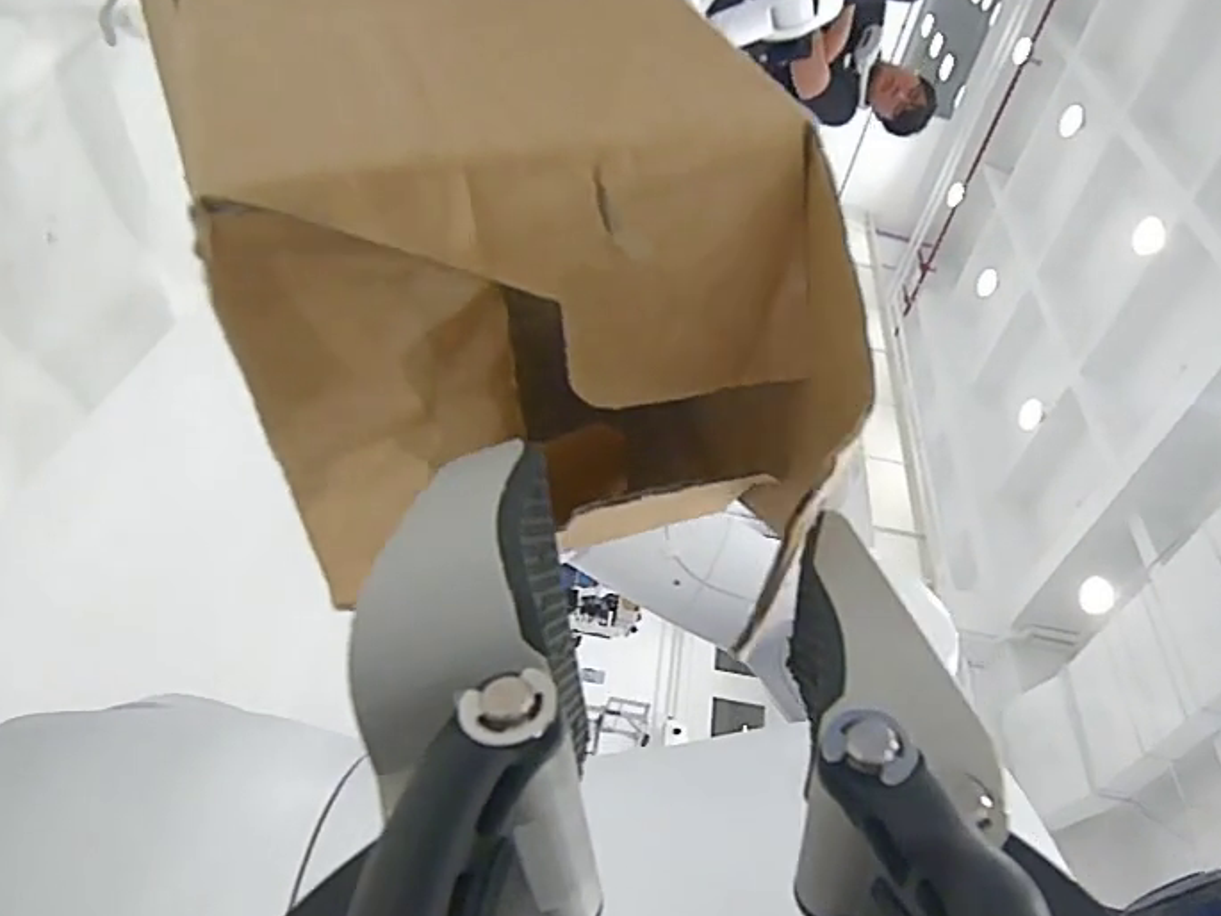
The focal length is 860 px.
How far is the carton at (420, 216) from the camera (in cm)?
11.4
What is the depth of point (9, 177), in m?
0.33
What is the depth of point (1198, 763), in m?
5.18
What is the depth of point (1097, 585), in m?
5.89
